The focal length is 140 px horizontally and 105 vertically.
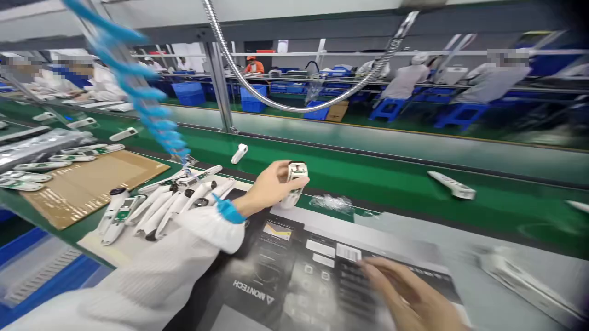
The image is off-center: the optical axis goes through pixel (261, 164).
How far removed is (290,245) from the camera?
31.7cm

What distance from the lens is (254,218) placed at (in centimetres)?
37.3

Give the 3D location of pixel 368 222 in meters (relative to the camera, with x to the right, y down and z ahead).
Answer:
(0.267, 0.193, 0.357)

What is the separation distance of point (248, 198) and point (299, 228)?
0.210 m

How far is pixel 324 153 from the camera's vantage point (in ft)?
2.053

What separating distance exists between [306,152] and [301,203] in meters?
0.332

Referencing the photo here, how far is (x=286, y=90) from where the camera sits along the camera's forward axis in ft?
15.169

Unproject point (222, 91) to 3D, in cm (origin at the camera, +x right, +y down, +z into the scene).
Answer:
(-17.0, -42.4, 63.3)

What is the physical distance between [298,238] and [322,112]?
9.749ft

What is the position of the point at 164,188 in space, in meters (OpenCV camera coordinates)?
(-0.286, 0.096, 0.423)

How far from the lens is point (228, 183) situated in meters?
0.461

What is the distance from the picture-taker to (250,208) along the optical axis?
22.9 centimetres

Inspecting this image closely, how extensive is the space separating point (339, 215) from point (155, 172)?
2.072 feet

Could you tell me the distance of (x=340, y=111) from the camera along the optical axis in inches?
98.85

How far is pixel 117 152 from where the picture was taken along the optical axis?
0.644 meters

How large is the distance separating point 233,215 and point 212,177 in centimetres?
30.0

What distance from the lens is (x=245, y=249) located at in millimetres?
315
